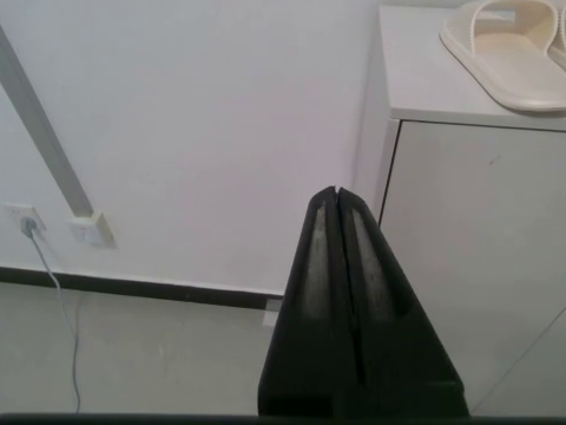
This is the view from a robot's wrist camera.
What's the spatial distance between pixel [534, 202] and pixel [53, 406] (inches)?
31.1 inches

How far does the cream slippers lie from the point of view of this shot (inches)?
9.3 inches

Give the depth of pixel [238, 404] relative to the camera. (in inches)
25.9 inches

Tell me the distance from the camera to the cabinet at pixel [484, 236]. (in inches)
11.0 inches

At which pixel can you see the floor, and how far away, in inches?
[65, 354], 28.6 inches

